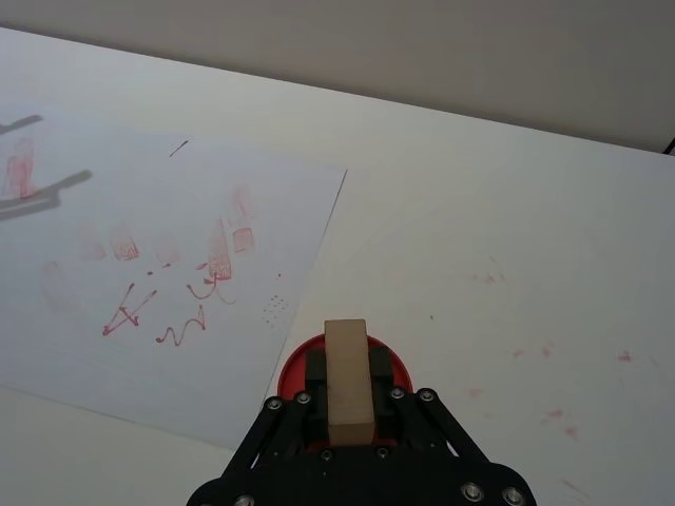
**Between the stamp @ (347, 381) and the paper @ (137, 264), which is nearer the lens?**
stamp

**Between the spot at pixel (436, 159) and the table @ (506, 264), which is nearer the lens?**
table @ (506, 264)

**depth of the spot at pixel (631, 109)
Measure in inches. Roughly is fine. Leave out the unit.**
14

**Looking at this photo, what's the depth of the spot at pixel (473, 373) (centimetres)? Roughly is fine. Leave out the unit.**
22

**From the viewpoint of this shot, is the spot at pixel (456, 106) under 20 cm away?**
no

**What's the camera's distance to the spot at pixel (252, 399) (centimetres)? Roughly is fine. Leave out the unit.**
20

